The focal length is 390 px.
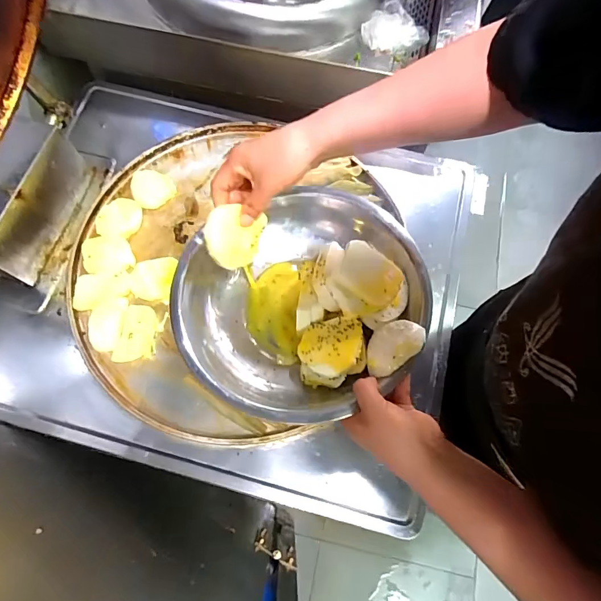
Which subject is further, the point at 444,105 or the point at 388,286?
the point at 388,286

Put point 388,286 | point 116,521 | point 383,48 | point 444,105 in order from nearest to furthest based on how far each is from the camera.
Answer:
point 444,105 → point 388,286 → point 116,521 → point 383,48

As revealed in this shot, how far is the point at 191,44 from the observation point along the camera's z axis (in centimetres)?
67.1

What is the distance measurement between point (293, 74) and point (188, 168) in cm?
24.6

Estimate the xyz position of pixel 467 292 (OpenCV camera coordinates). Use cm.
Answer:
(56.4, -2.8, 131.4)

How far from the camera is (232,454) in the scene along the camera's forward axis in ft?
1.829

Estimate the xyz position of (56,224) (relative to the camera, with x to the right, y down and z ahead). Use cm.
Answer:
(-41.2, -12.8, 65.7)

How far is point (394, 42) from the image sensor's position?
714 mm

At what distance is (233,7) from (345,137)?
0.517m

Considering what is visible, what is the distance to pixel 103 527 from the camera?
1.952ft

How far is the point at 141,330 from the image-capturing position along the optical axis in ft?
1.868

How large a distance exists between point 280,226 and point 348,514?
40.0 centimetres

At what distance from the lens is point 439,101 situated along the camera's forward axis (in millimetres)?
337

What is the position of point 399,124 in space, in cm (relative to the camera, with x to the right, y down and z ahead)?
(9.0, -15.9, 35.3)

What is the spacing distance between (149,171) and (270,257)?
307 mm

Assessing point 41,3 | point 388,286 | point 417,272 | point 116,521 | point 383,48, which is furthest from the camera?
point 383,48

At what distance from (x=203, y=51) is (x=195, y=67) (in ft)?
0.143

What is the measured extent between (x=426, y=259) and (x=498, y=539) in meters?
0.455

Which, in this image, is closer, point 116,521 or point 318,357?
point 318,357

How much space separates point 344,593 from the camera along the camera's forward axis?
1054 mm

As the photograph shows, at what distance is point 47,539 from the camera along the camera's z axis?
55.5cm

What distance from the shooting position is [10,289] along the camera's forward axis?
658 mm

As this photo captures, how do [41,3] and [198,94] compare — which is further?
[198,94]
